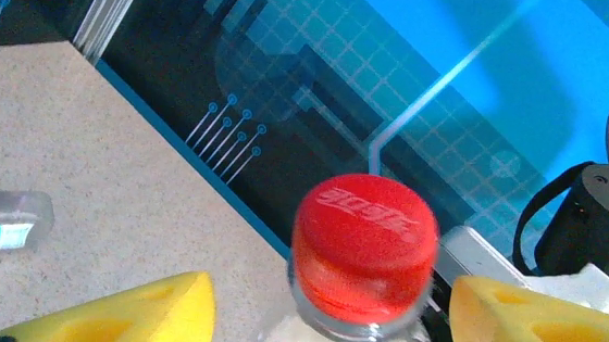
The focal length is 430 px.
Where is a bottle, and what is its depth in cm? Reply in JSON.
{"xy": [14, 218], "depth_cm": 42.9}
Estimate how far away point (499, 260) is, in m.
0.164
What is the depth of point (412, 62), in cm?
62.4
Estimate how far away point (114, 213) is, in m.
0.578
